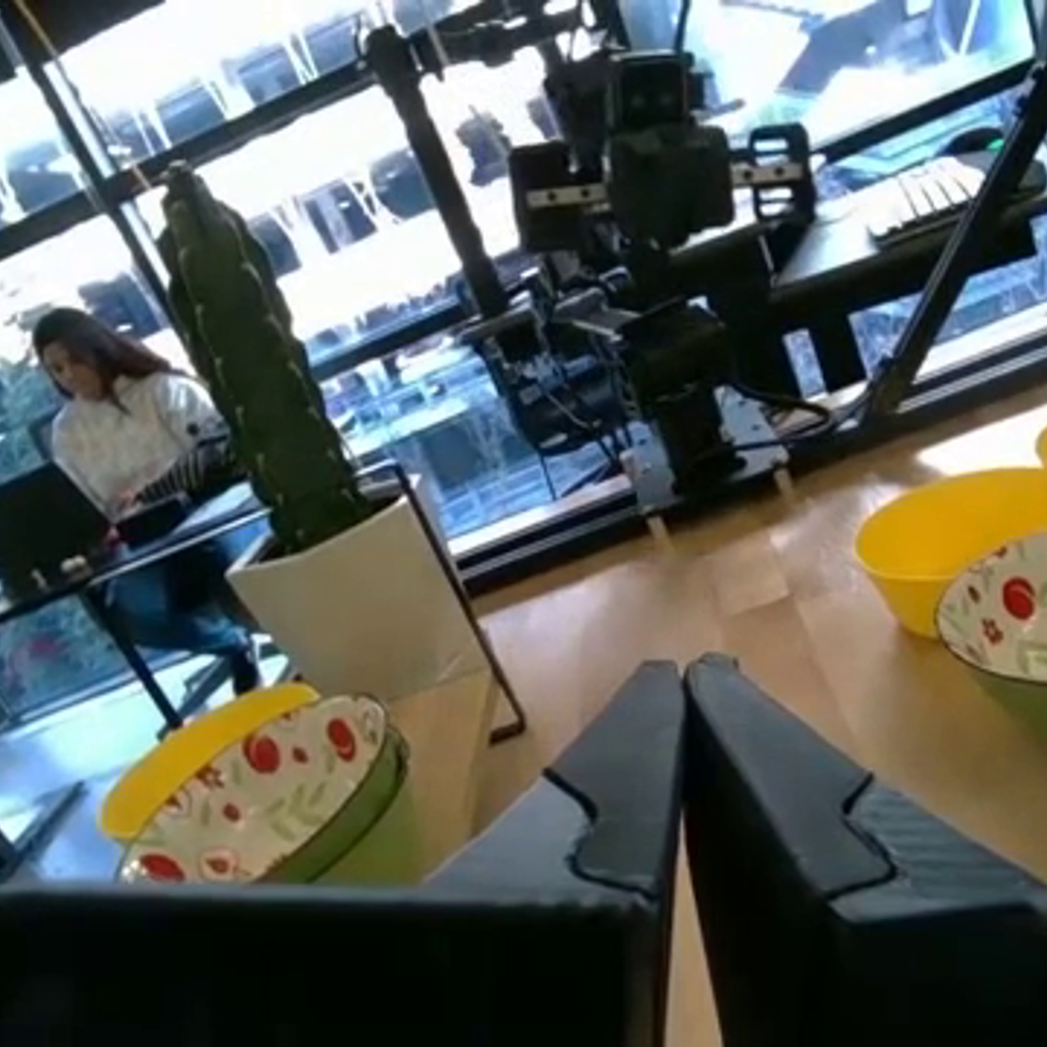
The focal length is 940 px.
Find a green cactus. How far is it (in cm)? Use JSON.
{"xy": [231, 315], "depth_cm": 55.2}
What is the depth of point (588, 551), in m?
0.78
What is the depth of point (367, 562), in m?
0.56
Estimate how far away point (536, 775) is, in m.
0.51
